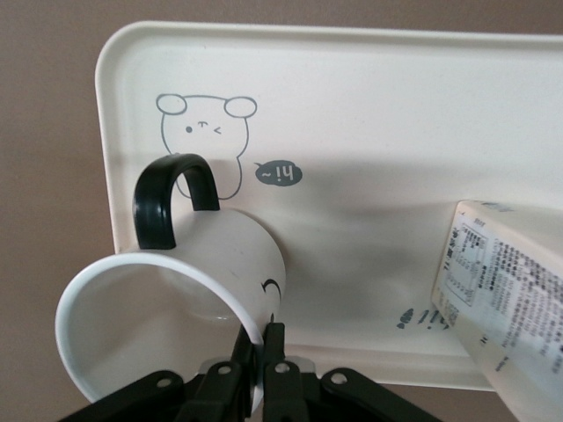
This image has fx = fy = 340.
Operator: What is the direct line distance between the surface at 201,126 and the surface at 3,302? Say it as you would aloud.
Robot: eight inches
Operator: In this picture, how far from the camera is the surface at 3,302? Say it as you would aloud.
Robot: ten inches
Operator: How far back from the lens is the surface at 249,150? Say it as you would aloud.
Robot: eight inches
